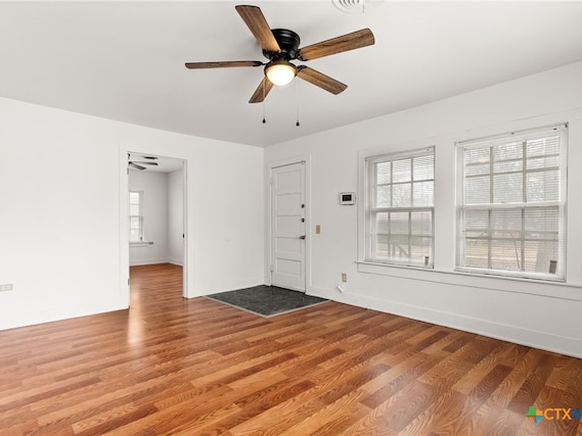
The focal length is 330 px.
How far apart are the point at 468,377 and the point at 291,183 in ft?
12.6

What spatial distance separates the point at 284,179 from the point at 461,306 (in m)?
3.34

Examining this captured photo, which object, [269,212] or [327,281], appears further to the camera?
[269,212]

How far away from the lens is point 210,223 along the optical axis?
5473 millimetres

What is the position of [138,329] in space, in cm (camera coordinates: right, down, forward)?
(-169, 123, 363)

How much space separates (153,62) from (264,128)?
219 cm

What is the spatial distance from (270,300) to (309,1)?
3871mm

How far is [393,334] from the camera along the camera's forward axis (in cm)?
352

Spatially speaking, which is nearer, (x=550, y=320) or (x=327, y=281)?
(x=550, y=320)

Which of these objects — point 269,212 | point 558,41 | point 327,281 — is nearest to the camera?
point 558,41

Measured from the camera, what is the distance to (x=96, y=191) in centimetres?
426

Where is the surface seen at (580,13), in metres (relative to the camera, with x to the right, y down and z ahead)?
(1.93, -1.36, 2.24)

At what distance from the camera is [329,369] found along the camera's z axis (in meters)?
2.69

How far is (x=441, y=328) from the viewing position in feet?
12.2

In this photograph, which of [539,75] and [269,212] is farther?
[269,212]

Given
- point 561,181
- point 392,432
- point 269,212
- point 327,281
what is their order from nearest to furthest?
point 392,432, point 561,181, point 327,281, point 269,212

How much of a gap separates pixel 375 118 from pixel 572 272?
8.81 ft

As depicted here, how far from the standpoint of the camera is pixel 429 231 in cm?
401

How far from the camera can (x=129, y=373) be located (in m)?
2.58

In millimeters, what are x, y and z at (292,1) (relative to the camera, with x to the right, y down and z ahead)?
(5, -1350, 2061)

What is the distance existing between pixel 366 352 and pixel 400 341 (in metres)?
0.50

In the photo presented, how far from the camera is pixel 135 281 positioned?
6493mm

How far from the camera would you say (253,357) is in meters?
2.89
